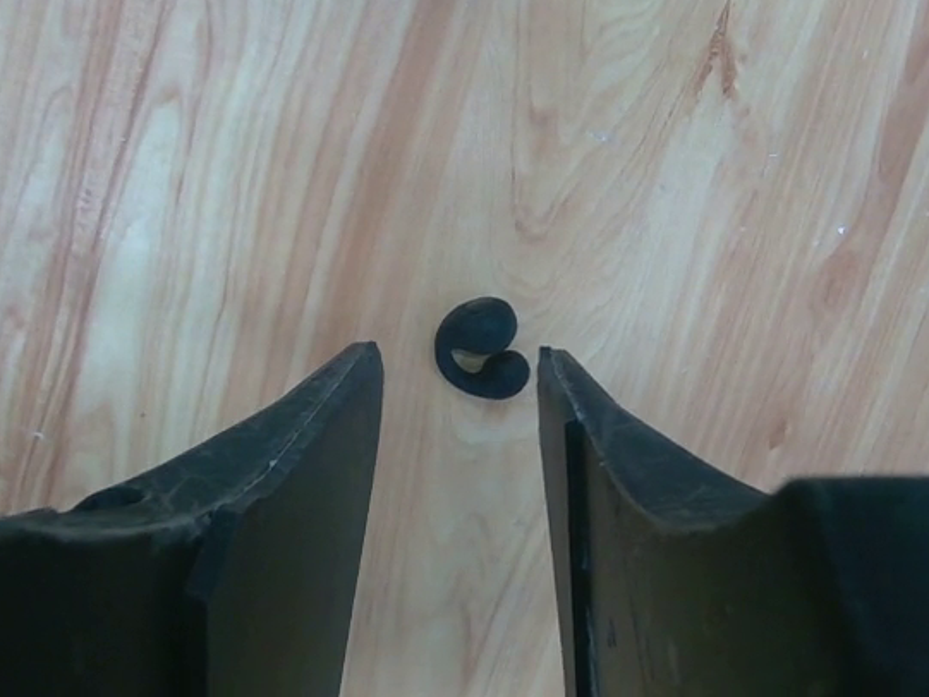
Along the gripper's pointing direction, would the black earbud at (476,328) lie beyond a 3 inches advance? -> no
